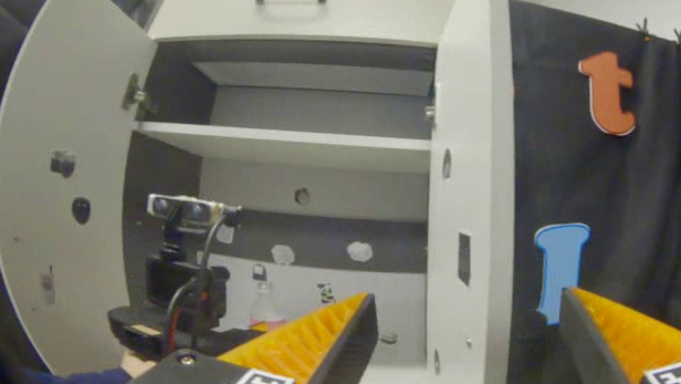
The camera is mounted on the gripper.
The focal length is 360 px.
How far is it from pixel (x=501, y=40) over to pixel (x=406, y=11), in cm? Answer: ~33.0 cm
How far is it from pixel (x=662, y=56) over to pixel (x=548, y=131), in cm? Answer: ~55.0 cm
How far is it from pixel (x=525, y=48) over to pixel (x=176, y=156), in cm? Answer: ~87.0 cm
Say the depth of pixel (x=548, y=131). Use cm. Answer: Somewhere near 70.8 cm.
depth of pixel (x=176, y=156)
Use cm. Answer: Its depth is about 67.0 cm.
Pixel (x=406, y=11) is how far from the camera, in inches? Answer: Its depth is about 18.4 in.
